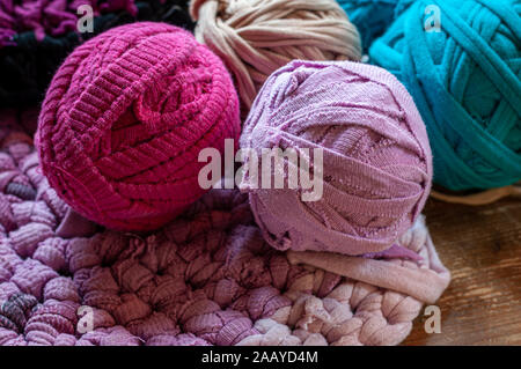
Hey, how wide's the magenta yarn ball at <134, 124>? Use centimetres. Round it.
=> 10
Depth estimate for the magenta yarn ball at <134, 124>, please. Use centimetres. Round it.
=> 39
